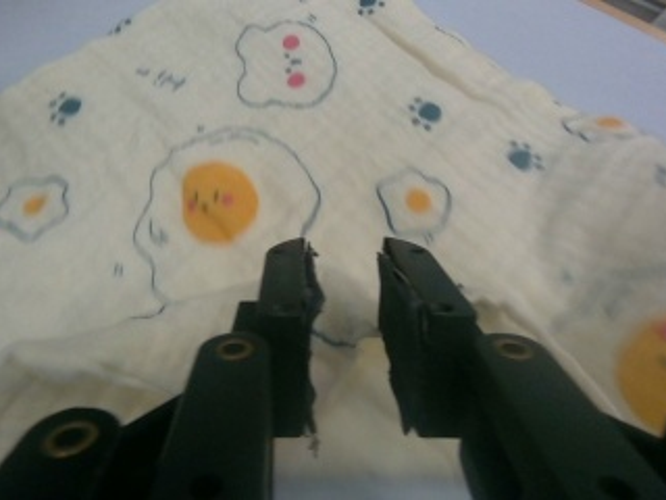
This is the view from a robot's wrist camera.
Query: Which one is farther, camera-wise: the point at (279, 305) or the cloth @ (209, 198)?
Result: The cloth @ (209, 198)
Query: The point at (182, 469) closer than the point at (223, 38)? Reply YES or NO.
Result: YES
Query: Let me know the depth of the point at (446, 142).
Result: 19.9 centimeters
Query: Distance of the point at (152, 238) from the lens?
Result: 17.0 centimeters
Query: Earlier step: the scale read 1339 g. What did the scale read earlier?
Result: 1339 g
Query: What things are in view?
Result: A patterned cloth, a pale surface and dark gripper jaws.
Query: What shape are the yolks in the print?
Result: The yolks are roughly round.
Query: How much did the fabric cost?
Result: I can't tell the fabric's price from a photo.
